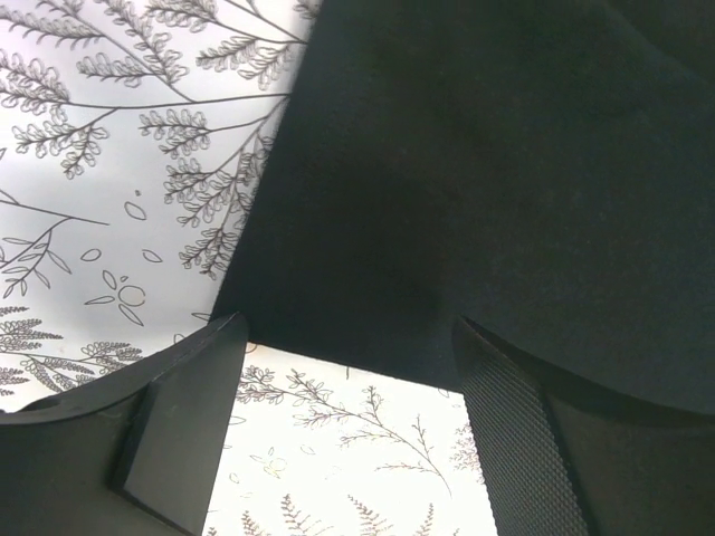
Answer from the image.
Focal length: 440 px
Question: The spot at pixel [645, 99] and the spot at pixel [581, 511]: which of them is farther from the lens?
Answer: The spot at pixel [645, 99].

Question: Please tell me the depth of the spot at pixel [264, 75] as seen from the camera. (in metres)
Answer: 0.123 metres.

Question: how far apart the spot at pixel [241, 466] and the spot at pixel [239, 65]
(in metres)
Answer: 0.152 metres.

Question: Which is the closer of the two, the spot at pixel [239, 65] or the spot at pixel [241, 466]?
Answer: The spot at pixel [239, 65].

